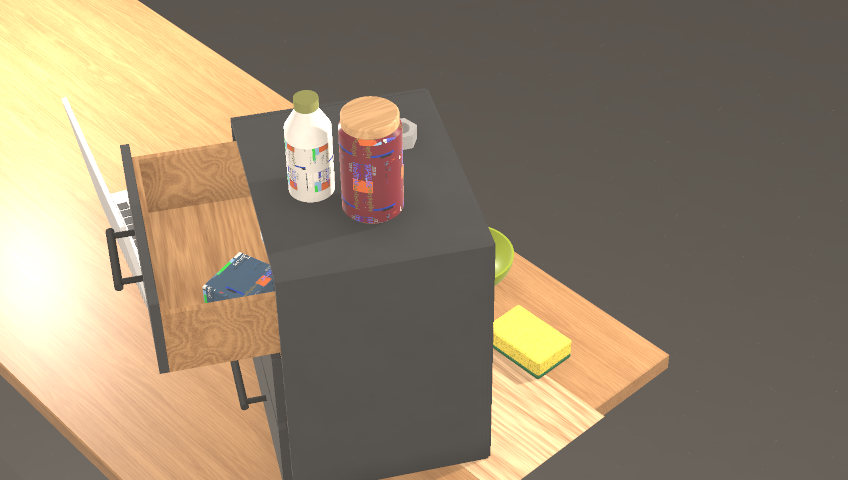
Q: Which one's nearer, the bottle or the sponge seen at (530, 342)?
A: the bottle
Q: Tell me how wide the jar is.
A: 7 centimetres
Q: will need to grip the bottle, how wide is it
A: 6 centimetres
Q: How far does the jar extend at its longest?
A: 15 centimetres
